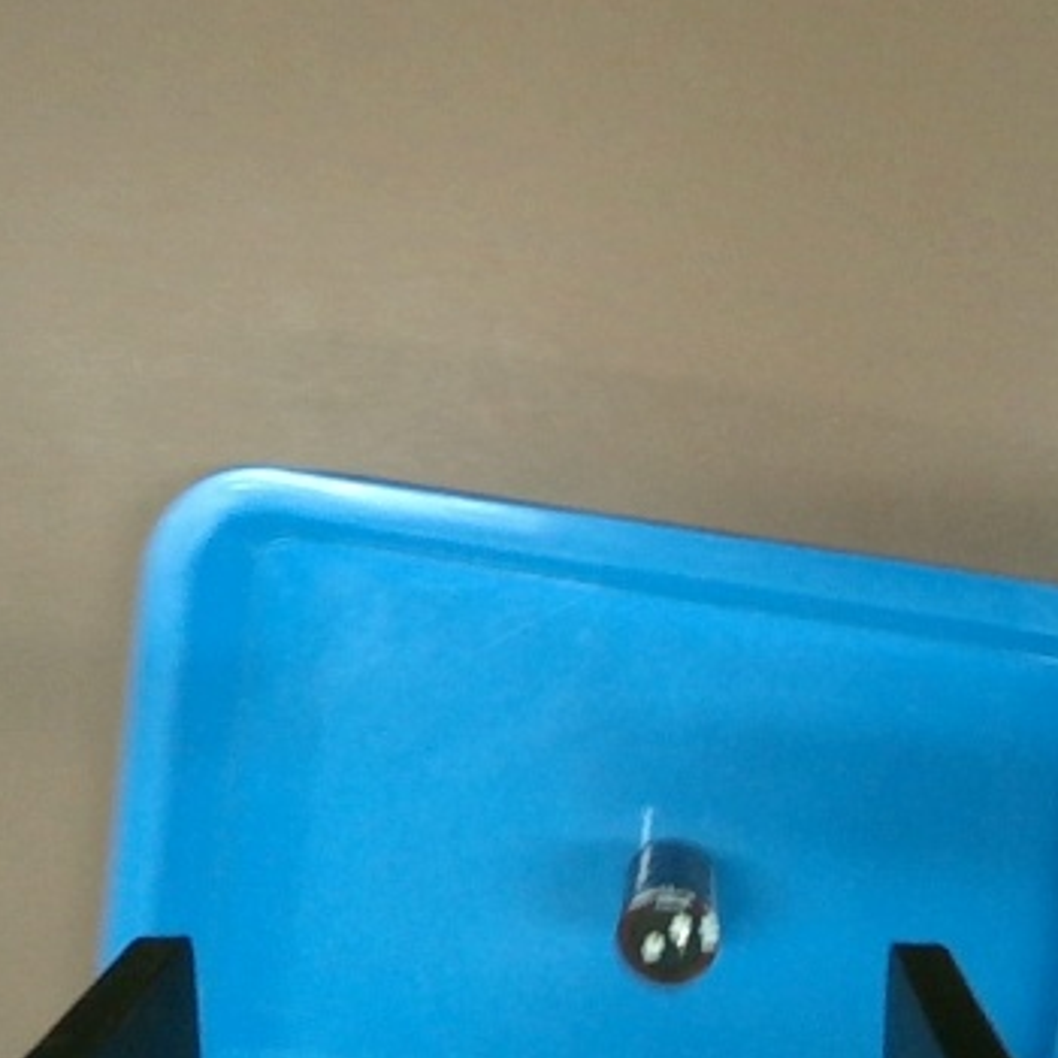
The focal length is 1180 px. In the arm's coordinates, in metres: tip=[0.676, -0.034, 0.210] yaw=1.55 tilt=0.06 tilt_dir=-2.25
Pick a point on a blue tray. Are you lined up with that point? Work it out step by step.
Blue tray: at (427, 708)
Where the gripper would land: (618, 722)
Gap right in the picture ≈ -0.062 m
Gap up in the picture ≈ 0.006 m
Picture right, in the arm's axes = (cos(yaw), sin(yaw)) = (cos(1.55), sin(1.55)) = (0.021, 1.000)
Picture up, in the arm's axes = (-sin(yaw), cos(yaw)) = (-1.000, 0.021)
Move = gap right × picture right + gap up × picture up = -0.062 × (0.021, 1.000) + 0.006 × (-1.000, 0.021) = (-0.007, -0.062) m
Target = tip + move = (0.676, -0.034) + (-0.007, -0.062) = (0.669, -0.096) m
Distance to move = √((-0.007)² + (-0.062)²) = 0.062 m
Lined up (within 0.02 m)? 0.062 ≥ 0.02, so no
